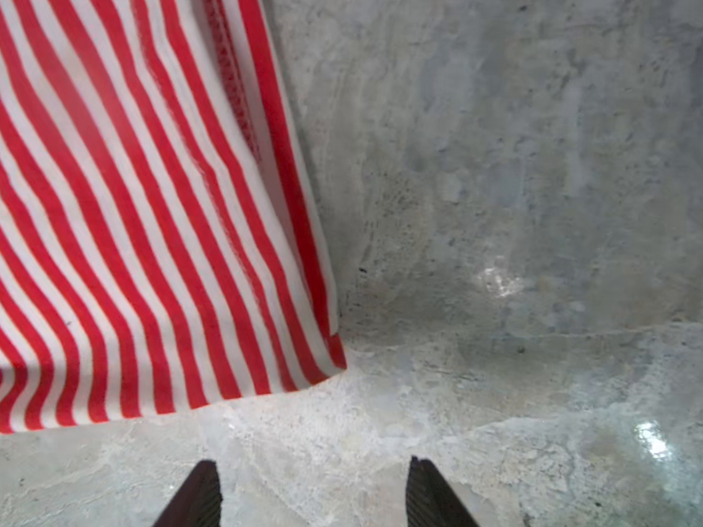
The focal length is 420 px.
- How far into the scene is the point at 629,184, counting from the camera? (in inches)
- About 4.3 in.
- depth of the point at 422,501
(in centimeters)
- Depth: 8.0 cm.
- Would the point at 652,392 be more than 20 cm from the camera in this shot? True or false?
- false
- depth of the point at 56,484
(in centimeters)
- 14.3 cm from the camera.
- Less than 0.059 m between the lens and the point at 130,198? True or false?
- false
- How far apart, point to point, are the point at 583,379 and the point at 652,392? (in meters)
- They're about 0.018 m apart.
